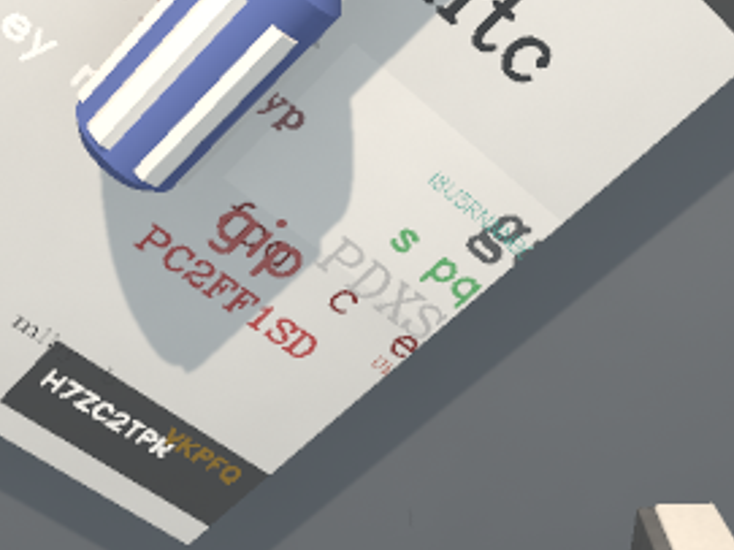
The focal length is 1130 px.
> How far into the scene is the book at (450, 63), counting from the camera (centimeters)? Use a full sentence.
Along the camera's viewing axis, the book at (450, 63) is 22.5 cm out.
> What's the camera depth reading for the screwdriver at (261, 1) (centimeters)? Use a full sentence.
In this image, the depth of the screwdriver at (261, 1) is roughly 18.9 cm.
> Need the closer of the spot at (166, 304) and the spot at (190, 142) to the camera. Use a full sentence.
Of the spot at (166, 304) and the spot at (190, 142), the camera is closer to the spot at (190, 142).
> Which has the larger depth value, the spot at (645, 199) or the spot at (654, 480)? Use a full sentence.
In this photo, of the spot at (645, 199) and the spot at (654, 480), the more distant one is the spot at (654, 480).
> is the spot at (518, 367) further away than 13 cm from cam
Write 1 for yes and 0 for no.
1
